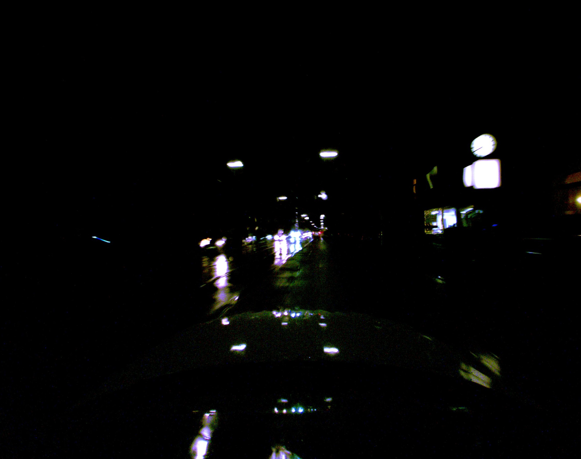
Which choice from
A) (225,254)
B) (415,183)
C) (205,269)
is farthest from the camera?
(415,183)

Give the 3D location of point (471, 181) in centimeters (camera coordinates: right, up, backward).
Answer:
(711, 184, -872)

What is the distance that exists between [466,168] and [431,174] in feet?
48.3

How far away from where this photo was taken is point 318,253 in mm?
15572

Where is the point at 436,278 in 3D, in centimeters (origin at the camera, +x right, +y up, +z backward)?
(479, -166, -735)

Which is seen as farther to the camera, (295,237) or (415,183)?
(295,237)

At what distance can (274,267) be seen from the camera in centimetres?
920

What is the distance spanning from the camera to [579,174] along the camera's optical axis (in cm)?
892

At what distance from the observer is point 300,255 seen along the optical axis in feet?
46.5

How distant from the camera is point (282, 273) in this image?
26.3ft

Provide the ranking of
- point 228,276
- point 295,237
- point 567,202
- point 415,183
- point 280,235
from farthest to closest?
point 295,237, point 280,235, point 415,183, point 567,202, point 228,276

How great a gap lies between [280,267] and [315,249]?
9.79 meters

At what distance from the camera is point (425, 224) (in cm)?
2245

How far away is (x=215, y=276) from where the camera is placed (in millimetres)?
7746

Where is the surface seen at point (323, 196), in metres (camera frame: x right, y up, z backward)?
(6.47, 7.05, -49.14)

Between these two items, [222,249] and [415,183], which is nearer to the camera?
[222,249]

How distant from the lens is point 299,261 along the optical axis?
446 inches

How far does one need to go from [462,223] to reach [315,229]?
40.3 metres

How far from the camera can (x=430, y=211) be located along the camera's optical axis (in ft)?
73.1

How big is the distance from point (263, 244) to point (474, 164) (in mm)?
35507

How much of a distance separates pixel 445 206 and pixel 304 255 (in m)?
13.9

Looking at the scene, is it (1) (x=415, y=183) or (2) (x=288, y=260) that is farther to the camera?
(1) (x=415, y=183)

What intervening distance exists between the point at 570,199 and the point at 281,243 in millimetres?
32202
